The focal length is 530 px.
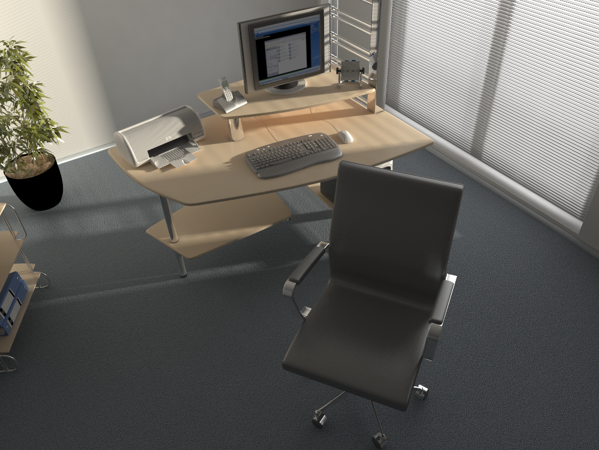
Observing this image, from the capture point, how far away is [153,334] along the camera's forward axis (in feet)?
9.23

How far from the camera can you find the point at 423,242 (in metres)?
2.06

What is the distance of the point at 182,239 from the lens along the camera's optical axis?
296 centimetres

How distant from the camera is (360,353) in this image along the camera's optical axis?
2.01 m

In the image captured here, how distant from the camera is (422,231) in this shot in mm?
2048

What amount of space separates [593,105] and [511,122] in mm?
556

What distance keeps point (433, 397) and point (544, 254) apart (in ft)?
4.10

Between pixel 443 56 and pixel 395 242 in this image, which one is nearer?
pixel 395 242

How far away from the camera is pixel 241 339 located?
277 cm

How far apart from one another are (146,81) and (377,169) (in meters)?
2.74

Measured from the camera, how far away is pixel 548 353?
8.61ft

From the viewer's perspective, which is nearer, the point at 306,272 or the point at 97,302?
the point at 306,272

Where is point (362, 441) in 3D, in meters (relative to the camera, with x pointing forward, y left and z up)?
(2.32, -0.28, -0.94)

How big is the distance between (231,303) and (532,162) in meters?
2.08

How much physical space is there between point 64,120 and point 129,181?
27.7 inches

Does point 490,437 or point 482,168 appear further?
point 482,168

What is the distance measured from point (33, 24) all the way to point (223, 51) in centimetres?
143

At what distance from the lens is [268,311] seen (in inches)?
114

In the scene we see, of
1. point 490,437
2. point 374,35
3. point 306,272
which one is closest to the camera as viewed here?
point 306,272

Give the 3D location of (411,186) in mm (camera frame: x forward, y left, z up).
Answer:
(2010, -425, 144)

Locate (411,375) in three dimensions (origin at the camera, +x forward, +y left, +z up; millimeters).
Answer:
(1933, -408, -545)

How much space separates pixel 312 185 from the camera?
3.54 m

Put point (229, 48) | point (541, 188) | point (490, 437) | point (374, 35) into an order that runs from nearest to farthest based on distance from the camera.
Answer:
point (490, 437)
point (374, 35)
point (541, 188)
point (229, 48)
